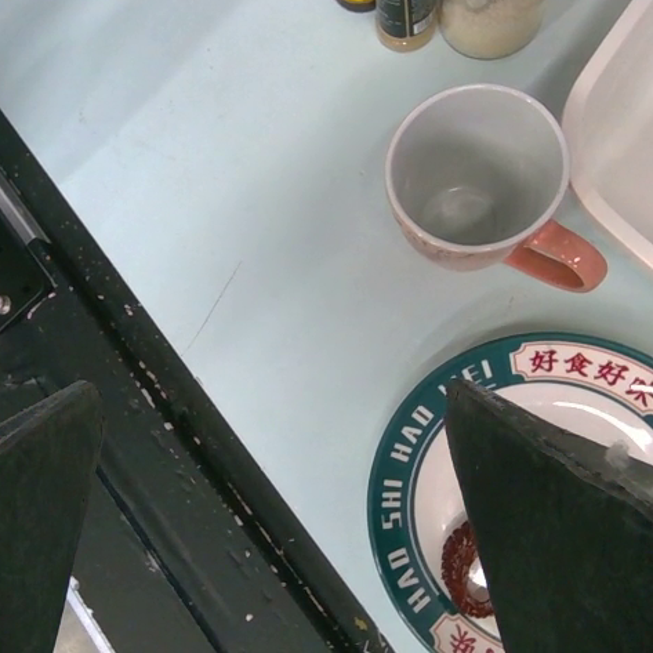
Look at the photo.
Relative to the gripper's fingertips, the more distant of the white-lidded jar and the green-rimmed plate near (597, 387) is the white-lidded jar.
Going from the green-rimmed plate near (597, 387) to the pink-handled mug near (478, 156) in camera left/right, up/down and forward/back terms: 3 in to the left, 5 in up and 0 in back.
